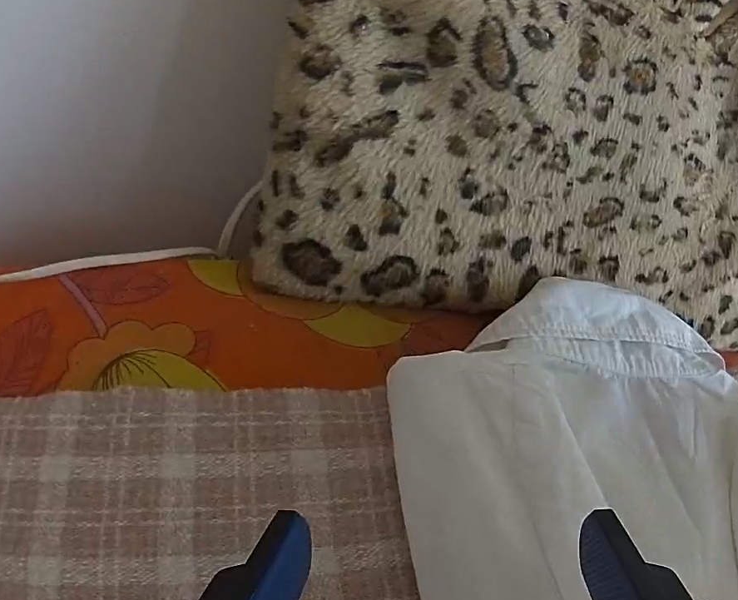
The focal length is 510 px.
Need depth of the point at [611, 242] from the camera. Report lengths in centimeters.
Estimated at 24.5 cm.
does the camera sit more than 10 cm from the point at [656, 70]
yes
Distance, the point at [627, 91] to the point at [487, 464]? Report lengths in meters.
roughly 0.192 m
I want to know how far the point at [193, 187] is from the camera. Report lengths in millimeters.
264 mm from the camera.
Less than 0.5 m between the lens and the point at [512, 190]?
yes
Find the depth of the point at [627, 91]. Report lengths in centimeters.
Depth: 21.4 cm.
